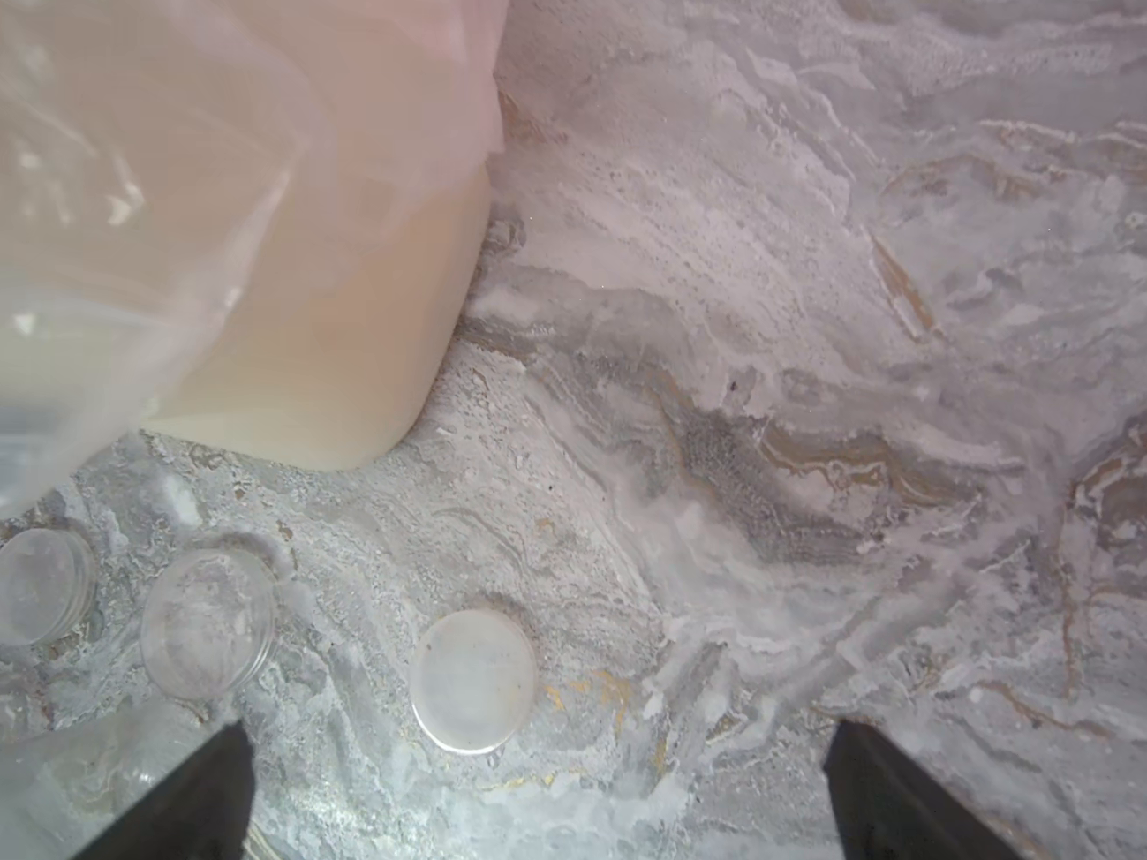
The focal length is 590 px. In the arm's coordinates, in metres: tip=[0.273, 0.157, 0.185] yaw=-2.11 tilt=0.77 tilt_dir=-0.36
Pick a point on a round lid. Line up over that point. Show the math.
Round lid: at (473, 667)
Going straight down, the gripper lands at: (605, 671)
Gap right in the picture ≈ -0.060 m
Gap up in the picture ≈ 0.000 m
Picture right, in the arm's axes = (cos(yaw), sin(yaw)) = (cos(-2.11), sin(-2.11)) = (-0.513, -0.858)
Picture up, in the arm's axes = (-sin(yaw), cos(yaw)) = (0.858, -0.513)
Move = gap right * picture right + gap up * picture up = -0.060 * (-0.513, -0.858) + 0.000 * (0.858, -0.513) = (0.031, 0.051) m
Target = tip + move = (0.273, 0.157) + (0.031, 0.051) = (0.304, 0.208) m
Length of the move = sqrt(0.031^2 + 0.051^2) = 0.060 m
Lined up already (within 0.02 m)? 0.060 >= 0.02, so no
